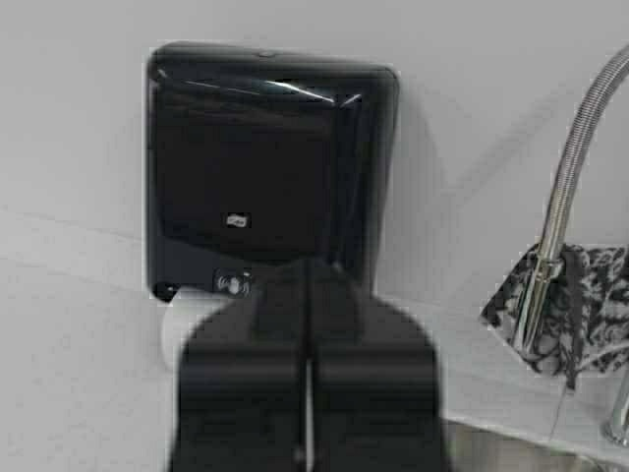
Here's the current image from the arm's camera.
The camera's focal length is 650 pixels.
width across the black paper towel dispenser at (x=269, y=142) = 11.7 inches.
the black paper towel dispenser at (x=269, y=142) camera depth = 29.0 inches.
